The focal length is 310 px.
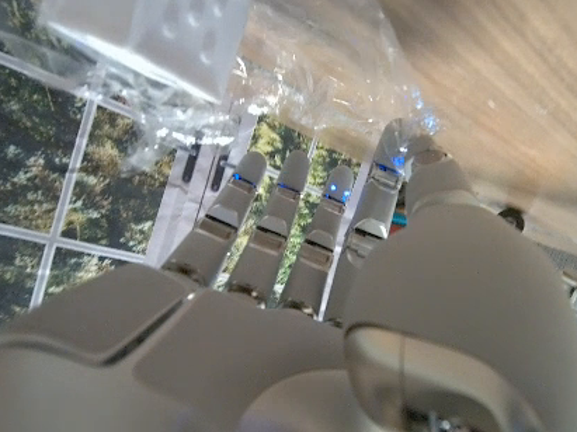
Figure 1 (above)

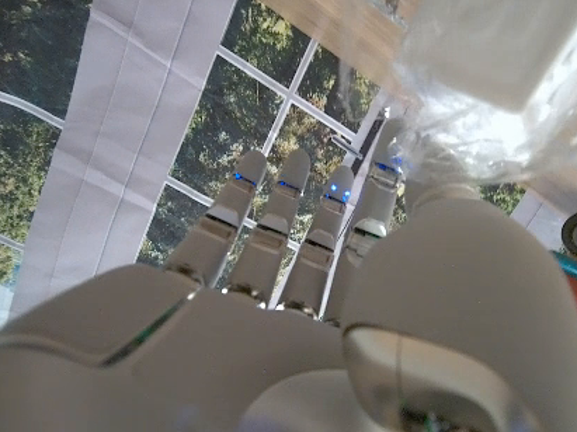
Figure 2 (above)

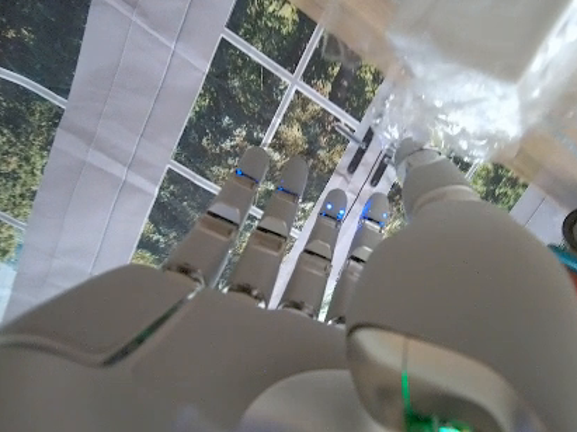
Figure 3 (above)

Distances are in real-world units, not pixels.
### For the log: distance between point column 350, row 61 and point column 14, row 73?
46.9cm.

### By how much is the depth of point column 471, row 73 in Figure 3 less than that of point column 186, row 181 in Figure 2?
43.1cm.

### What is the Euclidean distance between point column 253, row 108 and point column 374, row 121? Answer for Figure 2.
19.0cm.

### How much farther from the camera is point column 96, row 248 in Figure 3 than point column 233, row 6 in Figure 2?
11.9cm.

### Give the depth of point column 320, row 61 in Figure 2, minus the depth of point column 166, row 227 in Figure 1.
-7.8cm.

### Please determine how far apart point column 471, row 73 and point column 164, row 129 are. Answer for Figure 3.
49.3cm.

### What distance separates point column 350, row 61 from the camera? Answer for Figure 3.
47.6cm.

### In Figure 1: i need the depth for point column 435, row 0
10.6cm.

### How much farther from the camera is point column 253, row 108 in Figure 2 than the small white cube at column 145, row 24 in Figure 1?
36.9cm.

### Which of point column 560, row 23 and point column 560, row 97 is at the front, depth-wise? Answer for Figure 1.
Point column 560, row 23.

